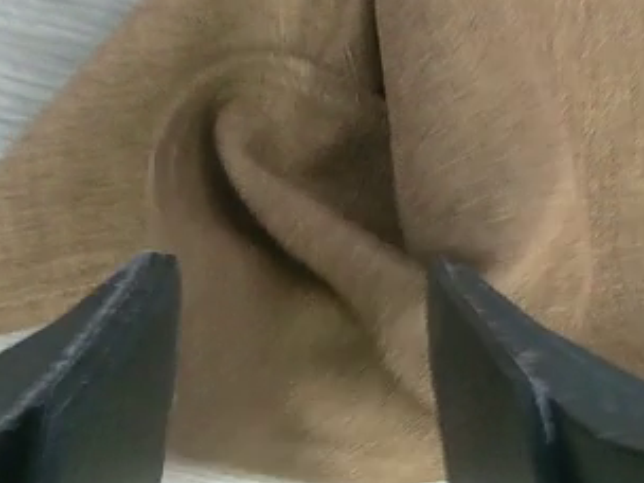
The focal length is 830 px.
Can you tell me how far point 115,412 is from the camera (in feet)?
0.333

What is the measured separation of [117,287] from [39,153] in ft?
0.328

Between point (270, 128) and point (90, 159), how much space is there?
4.8 cm

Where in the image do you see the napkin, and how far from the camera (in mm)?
(636, 73), 236 mm

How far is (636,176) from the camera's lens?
238 millimetres

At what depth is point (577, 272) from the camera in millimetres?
233

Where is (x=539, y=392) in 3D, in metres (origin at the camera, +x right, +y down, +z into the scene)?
(0.023, 0.016, 0.088)

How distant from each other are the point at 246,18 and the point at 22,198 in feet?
0.248

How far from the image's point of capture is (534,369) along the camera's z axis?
0.311 ft

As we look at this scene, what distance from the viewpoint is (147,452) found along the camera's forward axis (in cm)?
12.2

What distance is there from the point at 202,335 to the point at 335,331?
0.118 ft

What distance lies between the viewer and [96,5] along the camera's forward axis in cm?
21.9

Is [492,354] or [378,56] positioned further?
[378,56]

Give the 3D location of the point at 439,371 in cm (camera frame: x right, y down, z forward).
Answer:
(1.9, 2.1, 13.5)

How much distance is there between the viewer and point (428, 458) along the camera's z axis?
0.237 m

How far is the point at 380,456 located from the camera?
0.772 ft

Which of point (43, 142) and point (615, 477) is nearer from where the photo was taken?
point (615, 477)

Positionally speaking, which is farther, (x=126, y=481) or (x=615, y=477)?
(x=126, y=481)
